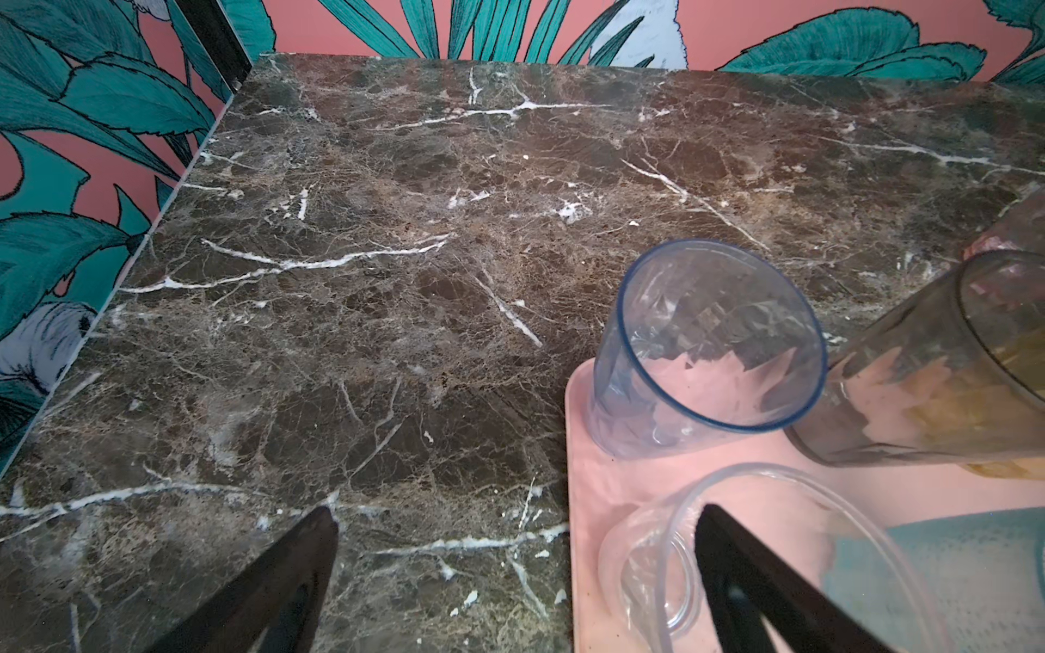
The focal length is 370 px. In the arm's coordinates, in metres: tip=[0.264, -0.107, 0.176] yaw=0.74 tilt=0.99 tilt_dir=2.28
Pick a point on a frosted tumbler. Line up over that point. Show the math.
Frosted tumbler: pixel (731, 309)
Spot straight below the gripper: (497, 538)
Offset right in the picture ≈ 0.110 m
Offset up in the picture ≈ 0.088 m
Picture right, in the arm's axes = (cos(yaw), sin(yaw)) = (cos(0.74), sin(0.74)) = (0.738, 0.674)
Picture up, in the arm's axes = (-sin(yaw), cos(yaw)) = (-0.674, 0.738)
Move = offset right * picture right + offset up * picture up = 0.110 * (0.738, 0.674) + 0.088 * (-0.674, 0.738) = (0.022, 0.139) m
Goal = tip + move = (0.264, -0.107) + (0.022, 0.139) = (0.286, 0.032) m
Distance to move = sqrt(0.022^2 + 0.139^2) = 0.141 m
Already lined up (within 0.02 m)? 0.141 >= 0.02, so no
